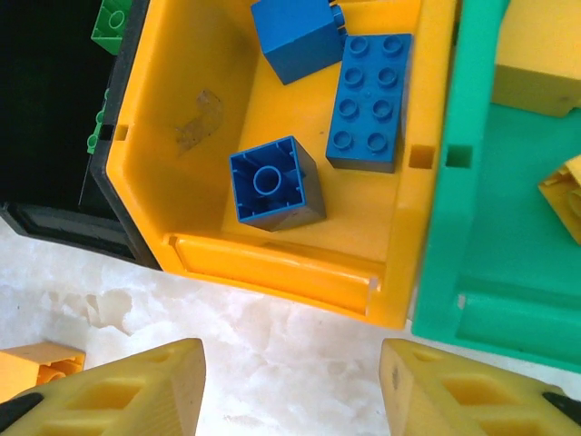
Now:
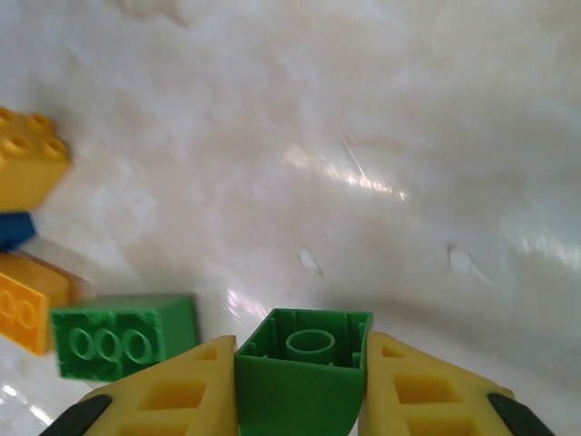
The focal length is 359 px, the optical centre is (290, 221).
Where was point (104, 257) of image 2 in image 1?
out of view
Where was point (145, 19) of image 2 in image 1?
[102, 326]
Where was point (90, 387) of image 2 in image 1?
out of view
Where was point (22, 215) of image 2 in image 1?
out of view
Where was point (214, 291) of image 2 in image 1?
out of view
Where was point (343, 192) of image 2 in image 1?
out of view
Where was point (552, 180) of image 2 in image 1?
out of view
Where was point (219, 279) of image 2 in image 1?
out of view
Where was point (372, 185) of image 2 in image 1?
out of view
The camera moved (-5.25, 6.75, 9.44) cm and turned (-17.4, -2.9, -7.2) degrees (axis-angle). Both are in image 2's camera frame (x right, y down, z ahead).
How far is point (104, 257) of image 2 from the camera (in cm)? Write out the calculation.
Same point in image 1: out of view, so can't triangulate
Depth by eye ~ 17.4 cm
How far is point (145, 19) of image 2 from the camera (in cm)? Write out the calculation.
Same point in image 1: (102, 326)
Lens distortion: small
Corrected for the turn = (102, 326) rotated by (17.4, 2.9, 7.2) degrees = (126, 192)
Parallax in y = 192 - 19 = 173 px
Pixels from centre = 192 - 221 = -29 px
Depth = (focal length * move down - pixels from centre * move ahead) / parallax = (359 * 6.75 - (-29) * 9.44) / 173 = (2423.25 - (-273.76)) / 173 = 2697.01 / 173 = 15.6 cm
